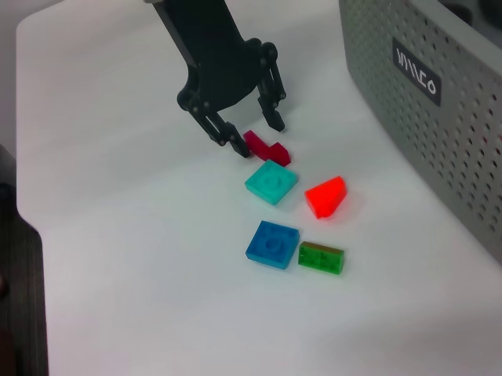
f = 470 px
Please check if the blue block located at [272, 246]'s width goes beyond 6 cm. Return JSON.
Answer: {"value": false}
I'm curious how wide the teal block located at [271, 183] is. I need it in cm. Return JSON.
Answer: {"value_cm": 3.3}
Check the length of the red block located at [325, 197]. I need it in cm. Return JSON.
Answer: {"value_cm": 3.2}
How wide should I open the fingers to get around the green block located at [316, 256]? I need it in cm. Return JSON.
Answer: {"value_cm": 1.7}
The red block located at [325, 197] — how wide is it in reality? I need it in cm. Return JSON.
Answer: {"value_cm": 2.3}
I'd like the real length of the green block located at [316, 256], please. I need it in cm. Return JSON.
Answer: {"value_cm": 3.3}
